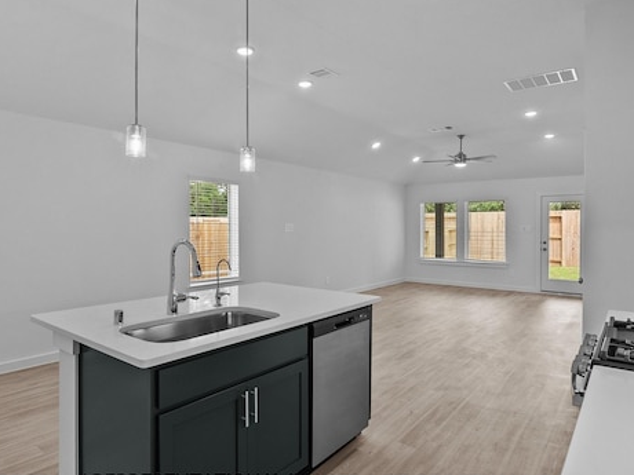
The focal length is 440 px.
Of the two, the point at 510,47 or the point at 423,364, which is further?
the point at 423,364

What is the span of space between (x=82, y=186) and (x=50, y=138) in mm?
559

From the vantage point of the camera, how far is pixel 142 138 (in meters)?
2.18

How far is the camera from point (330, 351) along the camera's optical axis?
8.52 feet

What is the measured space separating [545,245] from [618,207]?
6.24m

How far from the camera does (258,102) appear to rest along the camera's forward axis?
5045 mm

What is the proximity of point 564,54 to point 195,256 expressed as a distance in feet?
12.5

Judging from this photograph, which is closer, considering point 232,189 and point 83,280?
point 83,280

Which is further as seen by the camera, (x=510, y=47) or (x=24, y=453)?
(x=510, y=47)

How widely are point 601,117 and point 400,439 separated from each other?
2705 millimetres

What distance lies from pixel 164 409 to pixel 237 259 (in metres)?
4.61

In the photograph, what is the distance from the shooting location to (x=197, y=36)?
341 cm

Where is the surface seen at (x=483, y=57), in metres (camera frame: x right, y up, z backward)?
(1.51, 1.66, -4.06)

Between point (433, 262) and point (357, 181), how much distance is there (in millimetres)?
2922

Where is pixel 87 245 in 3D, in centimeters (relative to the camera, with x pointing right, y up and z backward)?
(-244, -9, -446)

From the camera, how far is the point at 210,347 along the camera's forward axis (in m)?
1.80

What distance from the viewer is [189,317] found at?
2373 millimetres

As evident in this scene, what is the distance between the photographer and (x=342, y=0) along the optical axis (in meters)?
2.91

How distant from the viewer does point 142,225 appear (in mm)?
4957

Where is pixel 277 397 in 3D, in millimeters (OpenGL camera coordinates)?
(-206, -805, -2233)

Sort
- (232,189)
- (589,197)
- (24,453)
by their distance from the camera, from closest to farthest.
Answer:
(24,453), (589,197), (232,189)

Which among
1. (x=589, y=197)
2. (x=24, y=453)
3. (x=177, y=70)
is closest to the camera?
(x=24, y=453)

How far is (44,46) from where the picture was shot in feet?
10.5
